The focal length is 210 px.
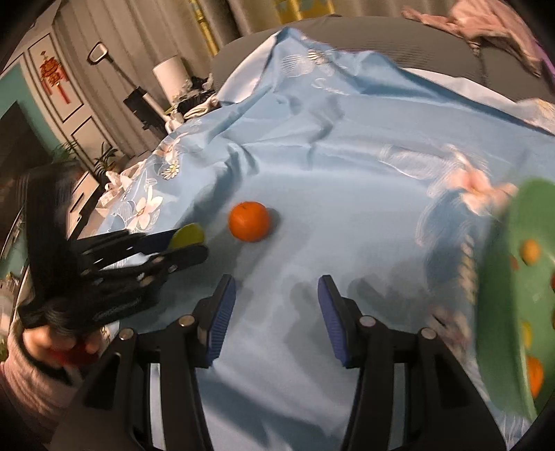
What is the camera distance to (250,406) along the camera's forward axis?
118 mm

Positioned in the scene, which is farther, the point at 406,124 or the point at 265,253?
the point at 406,124

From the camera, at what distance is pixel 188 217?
0.229 m

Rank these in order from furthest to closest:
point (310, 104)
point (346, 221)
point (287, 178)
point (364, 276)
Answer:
point (310, 104) > point (287, 178) > point (346, 221) > point (364, 276)

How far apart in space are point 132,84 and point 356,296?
1536mm

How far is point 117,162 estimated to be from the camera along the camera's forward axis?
1.756 metres

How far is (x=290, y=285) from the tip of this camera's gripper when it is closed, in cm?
5.2

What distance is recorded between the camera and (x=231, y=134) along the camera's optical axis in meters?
0.378

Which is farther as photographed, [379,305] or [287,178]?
[287,178]

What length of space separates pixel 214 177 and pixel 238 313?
6.58 inches

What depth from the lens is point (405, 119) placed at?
0.900 feet

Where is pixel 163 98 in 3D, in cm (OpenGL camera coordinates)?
(-80.8, 90.4, -113.6)

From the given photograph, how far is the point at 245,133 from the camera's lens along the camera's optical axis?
14.33 inches

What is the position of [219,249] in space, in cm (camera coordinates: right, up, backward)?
(-6.5, -2.4, -22.4)

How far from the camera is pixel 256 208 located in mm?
203

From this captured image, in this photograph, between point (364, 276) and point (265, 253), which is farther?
point (265, 253)

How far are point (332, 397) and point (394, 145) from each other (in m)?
0.245

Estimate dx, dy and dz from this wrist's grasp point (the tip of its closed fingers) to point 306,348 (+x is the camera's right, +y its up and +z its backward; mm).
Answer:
(20, -55, -12)

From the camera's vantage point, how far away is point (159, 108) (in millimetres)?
1059

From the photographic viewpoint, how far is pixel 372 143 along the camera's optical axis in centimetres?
21.3

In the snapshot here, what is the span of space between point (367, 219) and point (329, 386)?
15.2 cm

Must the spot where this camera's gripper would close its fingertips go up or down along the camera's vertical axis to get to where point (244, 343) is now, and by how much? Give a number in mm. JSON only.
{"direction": "down", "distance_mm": 60}

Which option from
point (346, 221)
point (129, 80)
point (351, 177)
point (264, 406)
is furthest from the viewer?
point (129, 80)

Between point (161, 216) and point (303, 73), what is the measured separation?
430mm

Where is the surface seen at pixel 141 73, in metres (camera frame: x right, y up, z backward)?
(-0.951, 1.064, -0.944)

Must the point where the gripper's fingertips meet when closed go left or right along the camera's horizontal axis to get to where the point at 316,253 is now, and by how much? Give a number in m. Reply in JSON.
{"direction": "right", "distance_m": 0.033}

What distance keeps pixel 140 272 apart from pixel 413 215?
0.237 m
